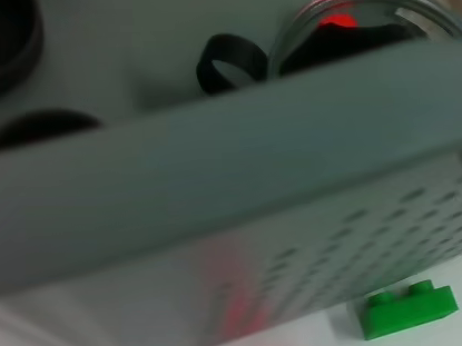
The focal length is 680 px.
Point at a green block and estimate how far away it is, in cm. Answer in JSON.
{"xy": [389, 315], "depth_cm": 23.6}
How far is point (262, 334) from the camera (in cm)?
24.0
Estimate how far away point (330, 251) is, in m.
0.125
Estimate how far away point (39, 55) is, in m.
0.247
